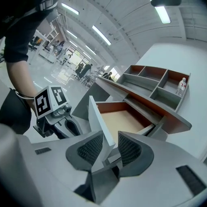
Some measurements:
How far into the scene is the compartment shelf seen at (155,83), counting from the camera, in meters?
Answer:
0.482 meters
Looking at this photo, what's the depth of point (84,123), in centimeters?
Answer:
98.9 centimeters
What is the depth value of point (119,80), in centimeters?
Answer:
95.2 centimeters
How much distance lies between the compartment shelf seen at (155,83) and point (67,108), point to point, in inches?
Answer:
29.6 inches
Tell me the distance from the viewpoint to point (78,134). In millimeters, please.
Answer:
181 millimeters
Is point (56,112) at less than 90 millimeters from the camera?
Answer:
no
